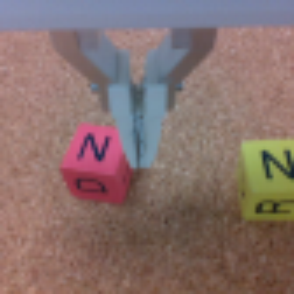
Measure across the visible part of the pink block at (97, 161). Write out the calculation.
Actual span ≈ 4.6 cm
Endpoints: (91, 199), (103, 126)
Span in the image = √((103 - 91)² + (199 - 126)²) = 74 px
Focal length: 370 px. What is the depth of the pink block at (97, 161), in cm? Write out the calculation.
Depth = focal length · actual span / span in the image = 370 · 4.6 / 74 = 23.0 cm
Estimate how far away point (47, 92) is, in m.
0.307
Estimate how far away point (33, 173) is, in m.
0.258
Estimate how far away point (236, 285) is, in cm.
20.2
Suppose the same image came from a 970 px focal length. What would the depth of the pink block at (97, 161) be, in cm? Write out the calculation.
Depth = focal length · actual span / span in the image = 970 · 4.6 / 74 = 60.3 cm
